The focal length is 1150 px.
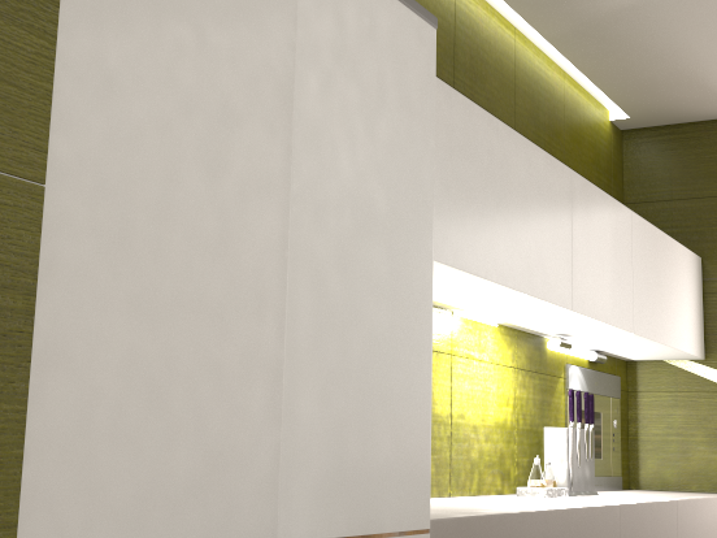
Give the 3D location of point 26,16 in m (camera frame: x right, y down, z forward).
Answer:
(-0.38, -0.29, 1.32)

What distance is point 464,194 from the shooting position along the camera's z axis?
9.05 feet

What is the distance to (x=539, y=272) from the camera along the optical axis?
318 centimetres

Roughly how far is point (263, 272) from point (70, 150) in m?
0.43

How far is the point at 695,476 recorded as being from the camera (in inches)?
191

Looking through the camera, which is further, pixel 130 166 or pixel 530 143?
pixel 530 143

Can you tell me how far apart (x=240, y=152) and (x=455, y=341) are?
1.88 m

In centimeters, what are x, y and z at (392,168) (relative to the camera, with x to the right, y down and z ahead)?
(6, -19, 214)

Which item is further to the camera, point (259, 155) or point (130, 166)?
point (259, 155)

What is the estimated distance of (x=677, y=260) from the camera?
180 inches

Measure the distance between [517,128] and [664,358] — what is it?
1390mm

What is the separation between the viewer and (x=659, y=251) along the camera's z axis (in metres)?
4.33

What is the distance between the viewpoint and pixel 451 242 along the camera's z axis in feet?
8.78

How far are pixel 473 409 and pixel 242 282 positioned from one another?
2001mm

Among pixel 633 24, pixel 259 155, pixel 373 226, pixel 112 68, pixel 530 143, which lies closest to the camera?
pixel 112 68

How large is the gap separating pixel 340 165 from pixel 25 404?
83cm

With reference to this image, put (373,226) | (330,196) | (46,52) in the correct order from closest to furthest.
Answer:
(46,52) → (330,196) → (373,226)

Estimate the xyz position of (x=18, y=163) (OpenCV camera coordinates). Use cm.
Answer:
(-39, -12, 130)

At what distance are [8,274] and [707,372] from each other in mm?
4079

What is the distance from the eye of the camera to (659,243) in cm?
434

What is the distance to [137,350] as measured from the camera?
147cm

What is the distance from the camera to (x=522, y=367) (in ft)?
13.0

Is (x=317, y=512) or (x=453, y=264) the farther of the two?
(x=453, y=264)
